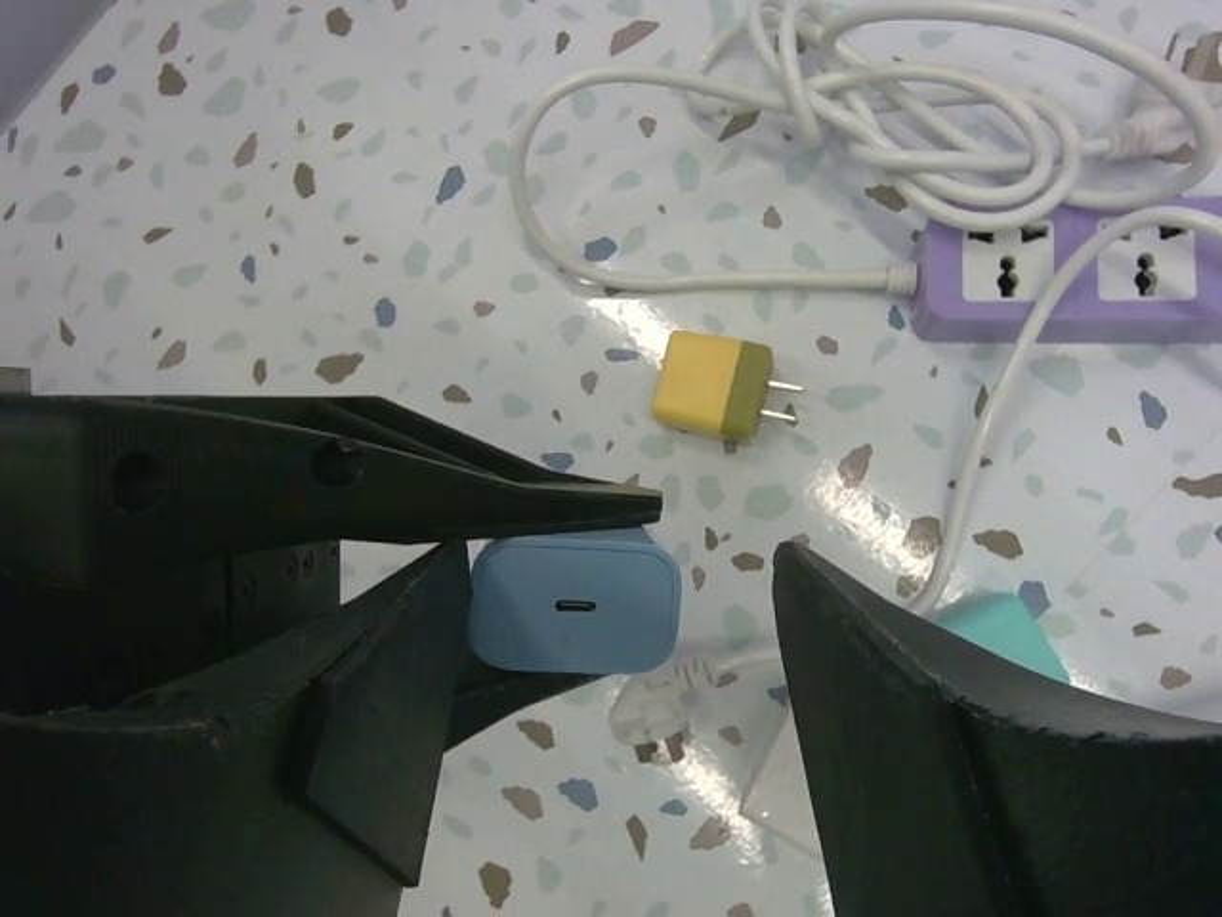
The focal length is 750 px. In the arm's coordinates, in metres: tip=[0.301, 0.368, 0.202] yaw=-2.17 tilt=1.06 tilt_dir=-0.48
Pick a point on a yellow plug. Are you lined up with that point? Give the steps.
Yellow plug: at (715, 381)
Where the gripper would land if it went straight down: (619, 560)
Offset right in the picture: about 0.008 m
Offset up in the picture: about 0.083 m
Picture right, in the arm's axes = (cos(yaw), sin(yaw)) = (cos(-2.17), sin(-2.17)) = (-0.564, -0.826)
Picture up, in the arm's axes = (-sin(yaw), cos(yaw)) = (0.826, -0.564)
Move = offset right * picture right + offset up * picture up = 0.008 * (-0.564, -0.826) + 0.083 * (0.826, -0.564) = (0.064, -0.053) m
Goal = tip + move = (0.301, 0.368) + (0.064, -0.053) = (0.365, 0.315) m
Length of the move = sqrt(0.064^2 + (-0.053)^2) = 0.083 m
Lined up (within 0.02 m)? 0.083 >= 0.02, so no
